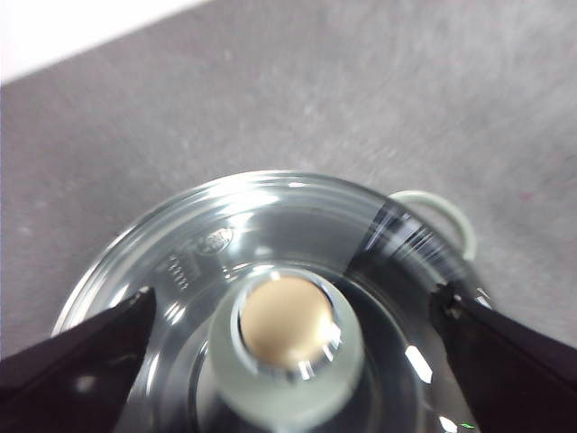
- Which direction along the image's vertical axis must the gripper shift to point at the knob at pixel [288, 346]?
- Down.
- I'd like the distance from the camera to the knob at pixel [288, 346]. Write numbers in words.
- Seventeen centimetres.
